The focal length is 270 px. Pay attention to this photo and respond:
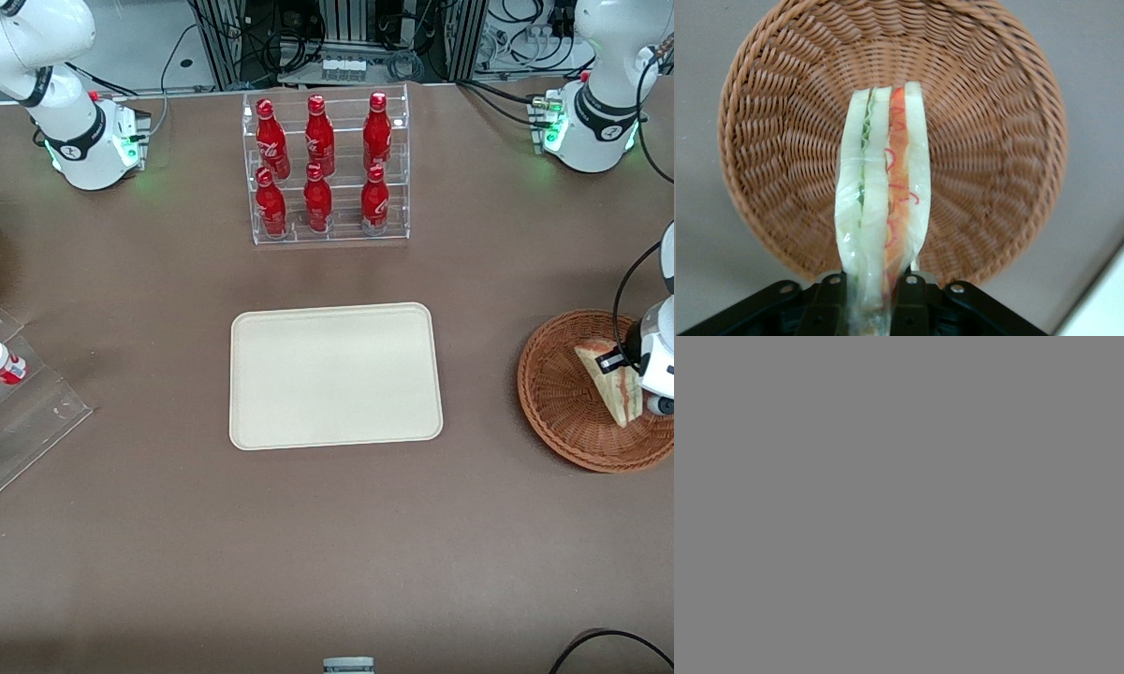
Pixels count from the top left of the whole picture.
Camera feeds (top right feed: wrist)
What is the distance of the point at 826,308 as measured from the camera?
92mm

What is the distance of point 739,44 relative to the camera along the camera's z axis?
0.256 meters

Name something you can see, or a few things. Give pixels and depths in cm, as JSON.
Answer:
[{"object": "sandwich", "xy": [883, 197], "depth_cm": 12.9}]

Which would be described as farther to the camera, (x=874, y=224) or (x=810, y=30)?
(x=810, y=30)

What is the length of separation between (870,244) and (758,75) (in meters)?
0.179

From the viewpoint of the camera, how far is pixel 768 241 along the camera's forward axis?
260 mm

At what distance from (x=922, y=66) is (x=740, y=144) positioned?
0.573 feet

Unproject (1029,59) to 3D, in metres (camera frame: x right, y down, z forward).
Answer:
(0.091, -0.080, 0.193)

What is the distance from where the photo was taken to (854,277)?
125 millimetres

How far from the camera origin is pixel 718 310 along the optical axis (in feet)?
1.198

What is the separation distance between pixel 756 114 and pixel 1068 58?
28.5 cm

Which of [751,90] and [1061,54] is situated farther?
[1061,54]

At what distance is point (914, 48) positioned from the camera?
0.780ft

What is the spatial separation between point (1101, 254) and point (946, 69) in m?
0.275

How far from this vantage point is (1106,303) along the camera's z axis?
33.0 cm

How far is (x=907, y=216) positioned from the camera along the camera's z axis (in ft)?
0.419

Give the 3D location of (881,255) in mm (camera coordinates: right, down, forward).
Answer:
(-9, 38, 122)

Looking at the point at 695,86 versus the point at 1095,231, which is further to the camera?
the point at 1095,231
